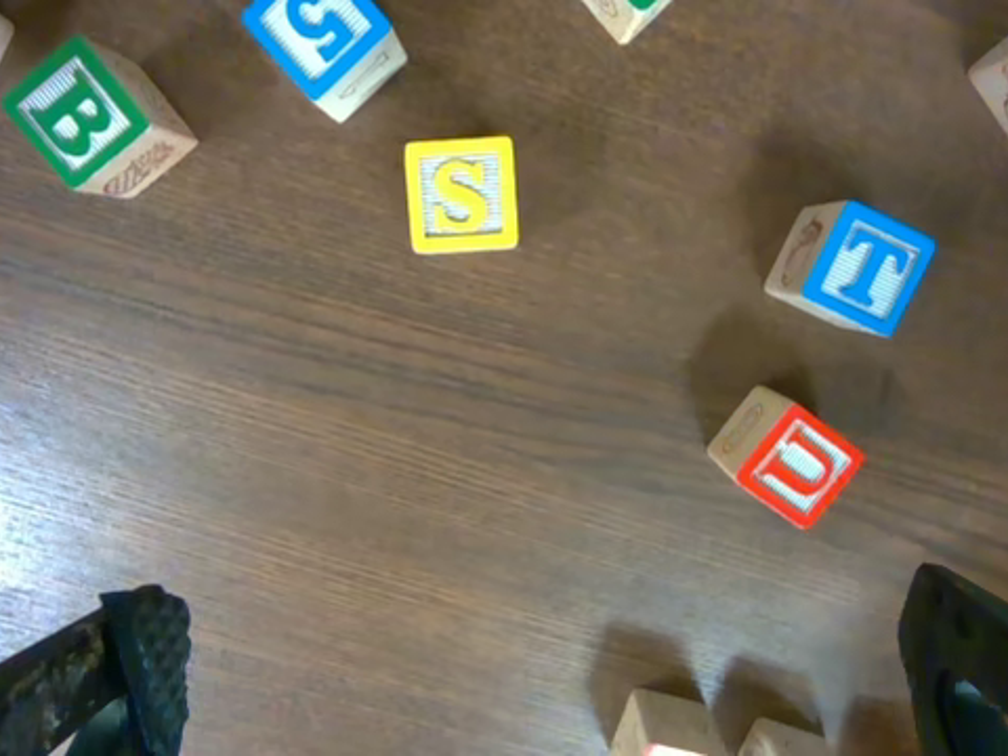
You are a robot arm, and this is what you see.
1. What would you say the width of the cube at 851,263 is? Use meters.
0.041 m
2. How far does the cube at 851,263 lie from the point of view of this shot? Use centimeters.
19.5 cm
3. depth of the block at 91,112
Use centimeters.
18.5 cm
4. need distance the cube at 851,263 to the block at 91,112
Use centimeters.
21.7 cm
